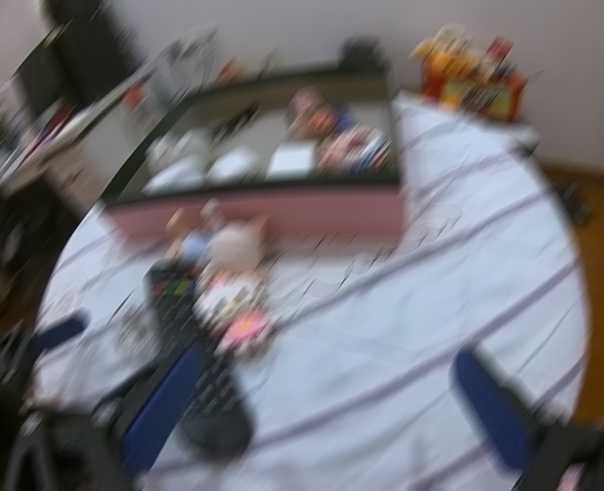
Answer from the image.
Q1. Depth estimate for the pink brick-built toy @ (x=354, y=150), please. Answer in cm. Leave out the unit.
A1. 25.8

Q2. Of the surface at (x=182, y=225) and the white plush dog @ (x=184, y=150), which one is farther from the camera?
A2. white plush dog @ (x=184, y=150)

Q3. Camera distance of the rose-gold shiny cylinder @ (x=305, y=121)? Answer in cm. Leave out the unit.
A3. 28.1

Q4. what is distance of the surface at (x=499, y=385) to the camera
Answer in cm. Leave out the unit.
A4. 7.1

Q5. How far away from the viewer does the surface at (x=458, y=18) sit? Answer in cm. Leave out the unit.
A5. 75.2

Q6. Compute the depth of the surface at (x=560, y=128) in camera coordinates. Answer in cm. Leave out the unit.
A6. 93.1

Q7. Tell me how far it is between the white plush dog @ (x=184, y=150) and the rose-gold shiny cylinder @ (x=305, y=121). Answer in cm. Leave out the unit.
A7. 12.8

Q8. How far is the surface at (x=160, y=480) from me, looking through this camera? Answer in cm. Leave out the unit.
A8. 13.3

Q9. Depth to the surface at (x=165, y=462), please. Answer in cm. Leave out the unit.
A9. 14.2

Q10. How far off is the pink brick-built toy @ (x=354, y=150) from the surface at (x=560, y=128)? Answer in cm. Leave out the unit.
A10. 139.1

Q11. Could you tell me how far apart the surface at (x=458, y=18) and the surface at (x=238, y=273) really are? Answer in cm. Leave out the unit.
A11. 116.5

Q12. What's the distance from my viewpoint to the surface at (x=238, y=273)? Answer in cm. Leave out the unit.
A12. 20.7

